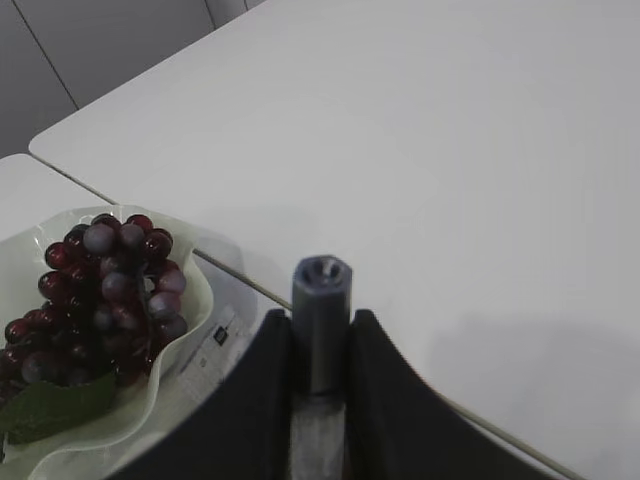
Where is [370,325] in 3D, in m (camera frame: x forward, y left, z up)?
(0.107, -0.011, -0.023)

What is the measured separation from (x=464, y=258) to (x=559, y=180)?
0.115m

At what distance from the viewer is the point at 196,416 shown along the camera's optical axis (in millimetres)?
76

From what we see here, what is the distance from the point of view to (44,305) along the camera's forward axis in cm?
32.9

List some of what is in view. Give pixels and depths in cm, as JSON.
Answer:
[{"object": "pale green plate", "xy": [199, 290], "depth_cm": 31.7}, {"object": "grapes", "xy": [105, 290], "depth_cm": 29.9}, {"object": "grey glue stick", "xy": [322, 290], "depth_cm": 9.9}]

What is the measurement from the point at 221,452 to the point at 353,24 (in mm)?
722

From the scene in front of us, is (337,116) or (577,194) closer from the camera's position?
(577,194)

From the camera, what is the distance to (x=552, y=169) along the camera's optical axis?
41.1cm

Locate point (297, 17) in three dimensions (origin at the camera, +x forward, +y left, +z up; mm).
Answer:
(776, 39, 320)

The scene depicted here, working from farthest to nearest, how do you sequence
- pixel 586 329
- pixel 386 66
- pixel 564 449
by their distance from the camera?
pixel 386 66 > pixel 586 329 > pixel 564 449

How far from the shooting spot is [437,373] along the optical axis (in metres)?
0.298

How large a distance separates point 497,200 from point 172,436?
1.207 ft

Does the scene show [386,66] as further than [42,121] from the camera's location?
No

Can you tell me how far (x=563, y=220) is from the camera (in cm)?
36.9

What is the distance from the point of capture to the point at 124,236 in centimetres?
32.1

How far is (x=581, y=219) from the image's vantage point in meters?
0.367

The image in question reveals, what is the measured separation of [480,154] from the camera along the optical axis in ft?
1.458

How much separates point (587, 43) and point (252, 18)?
0.506m
